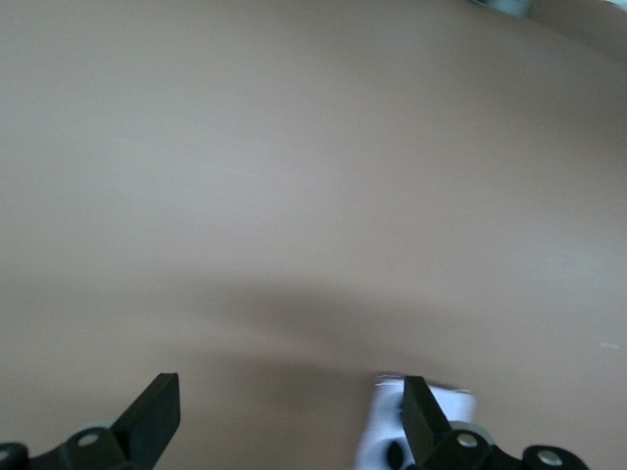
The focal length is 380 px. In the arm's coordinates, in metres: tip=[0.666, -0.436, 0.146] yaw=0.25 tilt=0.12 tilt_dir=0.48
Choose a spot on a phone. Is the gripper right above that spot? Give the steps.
Phone: at (390, 435)
Where the gripper would land: (283, 303)
Offset right in the image ≈ 0.089 m
Offset up in the image ≈ -0.118 m
Image right, in the arm's axes = (cos(yaw), sin(yaw)) = (cos(0.25), sin(0.25)) = (0.969, 0.247)
Image up, in the arm's axes = (-sin(yaw), cos(yaw)) = (-0.247, 0.969)
Move = offset right * image right + offset up * image up = 0.089 * (0.969, 0.247) + (-0.118) * (-0.247, 0.969) = (0.115, -0.092) m
Target = tip + move = (0.666, -0.436) + (0.115, -0.092) = (0.781, -0.528) m
Length of the move = sqrt(0.115^2 + (-0.092)^2) = 0.147 m
Lined up (within 0.02 m)? 0.147 >= 0.02, so no
